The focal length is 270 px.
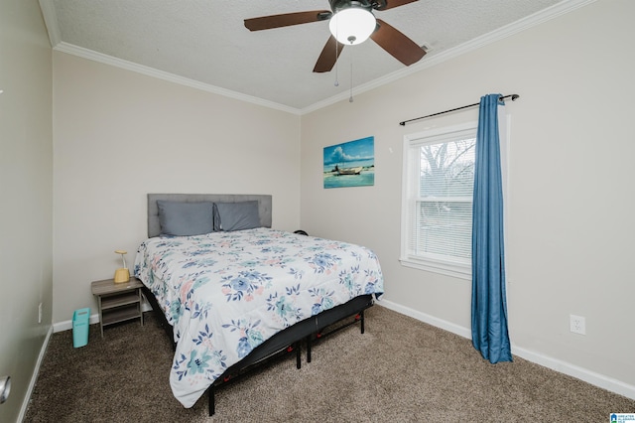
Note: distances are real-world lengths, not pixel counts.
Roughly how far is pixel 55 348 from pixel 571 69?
453 cm

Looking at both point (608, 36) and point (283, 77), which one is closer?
point (608, 36)

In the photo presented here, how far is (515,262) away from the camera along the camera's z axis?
2193mm

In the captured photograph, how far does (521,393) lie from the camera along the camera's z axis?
1.76 metres

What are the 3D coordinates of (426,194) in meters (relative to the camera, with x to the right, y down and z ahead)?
(1.15, -0.18, 2.86)

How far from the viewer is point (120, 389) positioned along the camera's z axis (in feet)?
5.79

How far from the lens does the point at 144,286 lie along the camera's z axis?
2.60 meters

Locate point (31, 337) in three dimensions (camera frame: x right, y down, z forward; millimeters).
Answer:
(-1857, 814, 1753)

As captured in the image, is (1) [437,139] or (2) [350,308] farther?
(1) [437,139]

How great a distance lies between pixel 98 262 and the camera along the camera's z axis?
2730mm

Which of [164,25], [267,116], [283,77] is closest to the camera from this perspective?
[164,25]

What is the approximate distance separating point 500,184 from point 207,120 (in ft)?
10.7

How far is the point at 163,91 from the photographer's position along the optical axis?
309 cm

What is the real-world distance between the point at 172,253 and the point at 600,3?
3.57 m

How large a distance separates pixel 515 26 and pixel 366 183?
1.89 meters

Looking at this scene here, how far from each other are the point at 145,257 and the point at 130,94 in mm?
1749

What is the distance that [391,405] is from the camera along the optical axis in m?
1.66

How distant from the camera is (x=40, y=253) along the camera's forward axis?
79.7 inches

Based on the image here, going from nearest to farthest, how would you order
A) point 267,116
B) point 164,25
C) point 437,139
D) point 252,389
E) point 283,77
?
point 252,389
point 164,25
point 437,139
point 283,77
point 267,116

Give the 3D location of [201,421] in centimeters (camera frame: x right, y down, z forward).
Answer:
(-65, 118, 152)

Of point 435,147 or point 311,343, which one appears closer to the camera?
point 311,343

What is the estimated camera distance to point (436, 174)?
2.77 meters

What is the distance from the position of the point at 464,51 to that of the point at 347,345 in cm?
282
